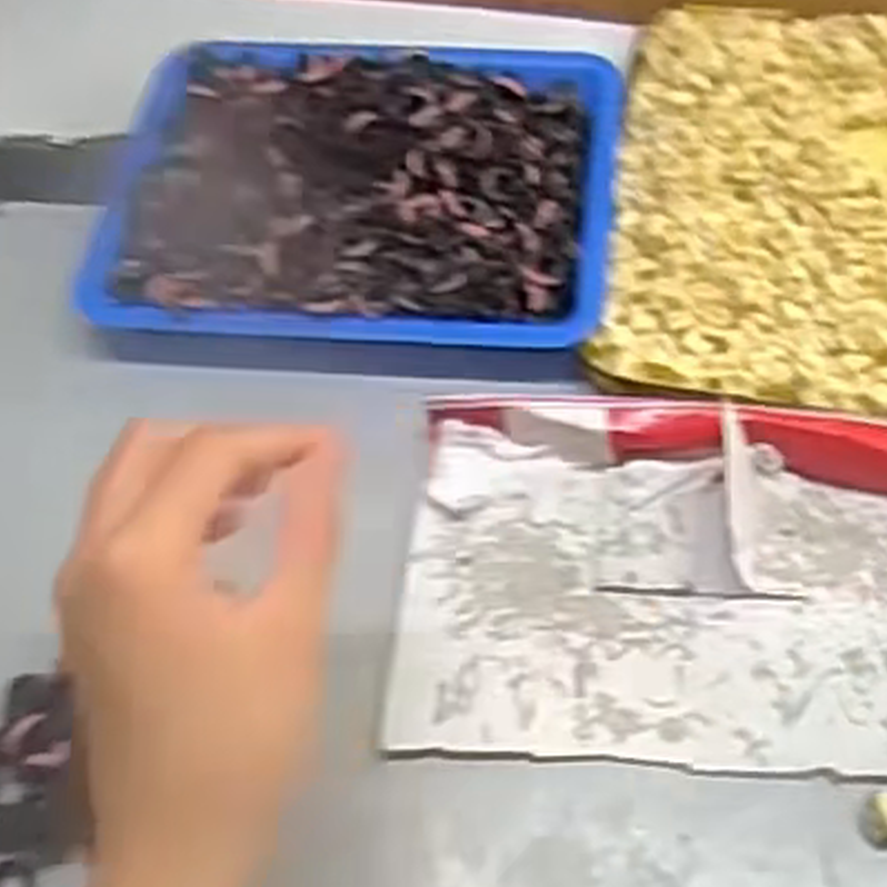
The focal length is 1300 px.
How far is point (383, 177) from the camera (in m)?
0.55
